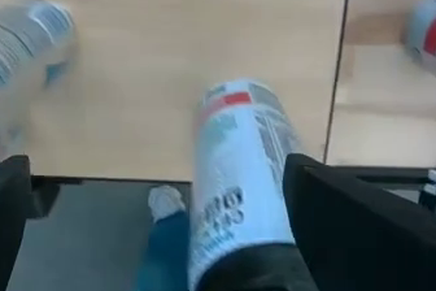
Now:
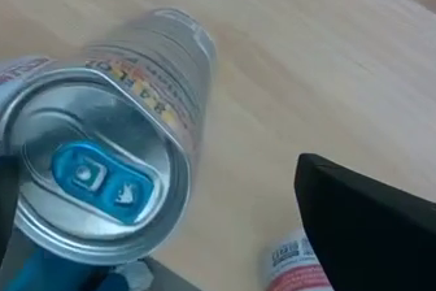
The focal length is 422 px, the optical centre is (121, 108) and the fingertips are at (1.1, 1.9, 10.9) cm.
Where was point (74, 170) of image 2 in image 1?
out of view
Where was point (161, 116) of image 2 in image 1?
out of view
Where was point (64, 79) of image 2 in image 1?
out of view
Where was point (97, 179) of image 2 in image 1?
out of view
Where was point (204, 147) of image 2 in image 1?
[85, 70]
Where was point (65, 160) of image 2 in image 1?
out of view
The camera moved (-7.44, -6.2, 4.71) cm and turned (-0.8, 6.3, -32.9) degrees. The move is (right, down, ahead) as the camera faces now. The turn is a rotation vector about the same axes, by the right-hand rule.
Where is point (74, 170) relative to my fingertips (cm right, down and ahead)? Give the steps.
Match in image 1: out of view, so can't triangulate
Estimated depth ≈ 11.1 cm
Right of the camera = (x - centre x) × depth / focal length = (74 - 121) × 11.1 / 422 = -1.2 cm
Down from the camera = (y - centre y) × depth / focal length = (170 - 108) × 11.1 / 422 = 1.6 cm
From the fingertips = (right, down, depth) - fingertips = (-1.2, 1.6, 11.1) - (1.1, 1.9, 10.9) = (-2.3, -0.3, 0.2) cm
Between the fingers? maybe
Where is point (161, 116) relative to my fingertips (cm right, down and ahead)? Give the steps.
Match in image 1: out of view, so can't triangulate
Estimated depth ≈ 10.5 cm
Right of the camera = (x - centre x) × depth / focal length = (161 - 121) × 10.5 / 422 = 1.0 cm
Down from the camera = (y - centre y) × depth / focal length = (116 - 108) × 10.5 / 422 = 0.2 cm
From the fingertips = (right, down, depth) - fingertips = (1.0, 0.2, 10.5) - (1.1, 1.9, 10.9) = (-0.1, -1.7, -0.4) cm
Between the fingers? maybe
